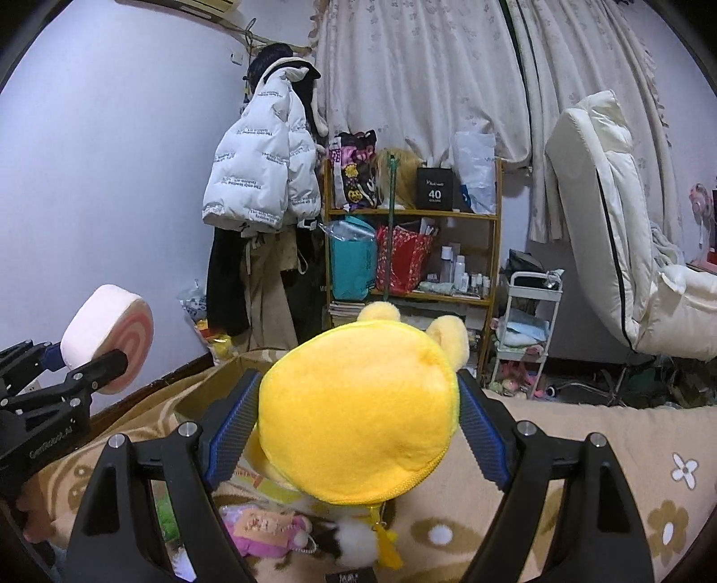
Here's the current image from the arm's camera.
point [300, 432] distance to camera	93 mm
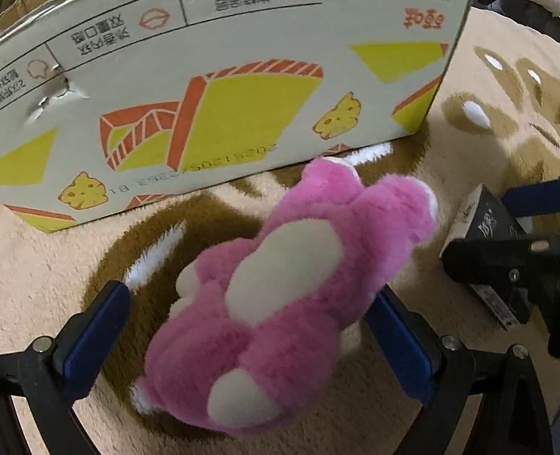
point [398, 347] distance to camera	84 mm
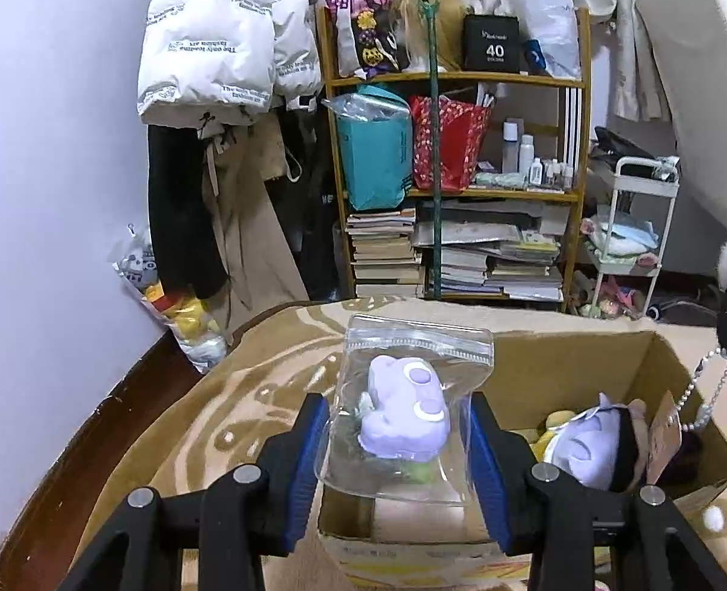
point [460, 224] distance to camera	1040 mm
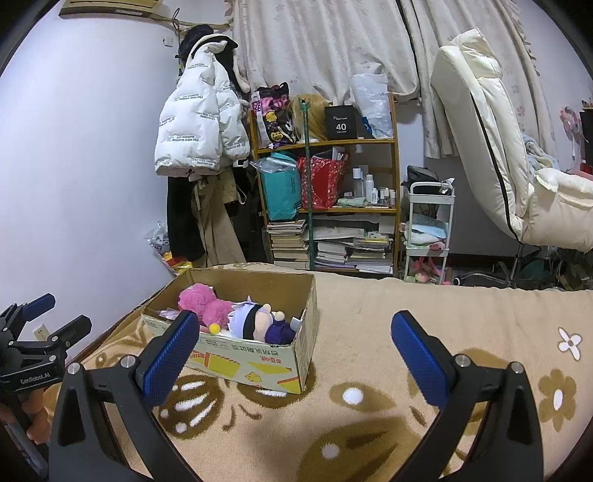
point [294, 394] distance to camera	268 mm
